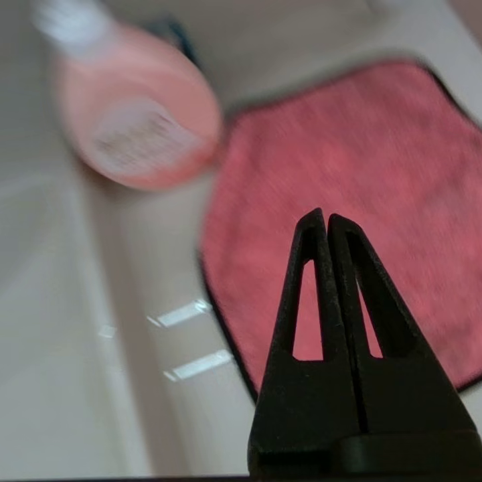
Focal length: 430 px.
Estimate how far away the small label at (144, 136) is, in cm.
31.6
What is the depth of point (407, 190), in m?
0.357
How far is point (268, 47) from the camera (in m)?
0.405
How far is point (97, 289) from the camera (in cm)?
31.0
